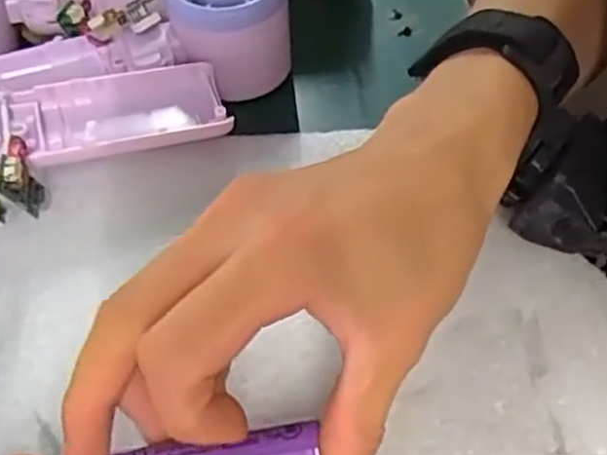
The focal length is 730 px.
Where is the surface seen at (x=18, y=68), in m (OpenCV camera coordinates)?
(-0.131, -0.075, 0.352)

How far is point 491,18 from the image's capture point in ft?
0.90

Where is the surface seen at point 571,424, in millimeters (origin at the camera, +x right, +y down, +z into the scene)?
(92, 66, 245)

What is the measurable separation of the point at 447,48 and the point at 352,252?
116mm

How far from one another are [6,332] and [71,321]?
0.071ft

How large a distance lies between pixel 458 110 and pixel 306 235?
0.08 m

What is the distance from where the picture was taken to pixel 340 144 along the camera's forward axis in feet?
1.10

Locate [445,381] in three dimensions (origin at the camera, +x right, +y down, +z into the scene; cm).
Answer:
(5.1, 5.4, 26.0)

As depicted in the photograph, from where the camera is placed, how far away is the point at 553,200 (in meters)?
0.27

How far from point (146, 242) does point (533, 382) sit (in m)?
0.16

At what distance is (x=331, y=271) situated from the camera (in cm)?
19.5

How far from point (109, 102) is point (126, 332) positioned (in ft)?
0.49

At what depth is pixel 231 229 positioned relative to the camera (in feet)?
0.66

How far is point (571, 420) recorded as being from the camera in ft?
0.81

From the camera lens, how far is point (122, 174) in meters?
0.32

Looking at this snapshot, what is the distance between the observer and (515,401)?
25.2cm

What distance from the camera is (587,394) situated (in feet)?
0.82
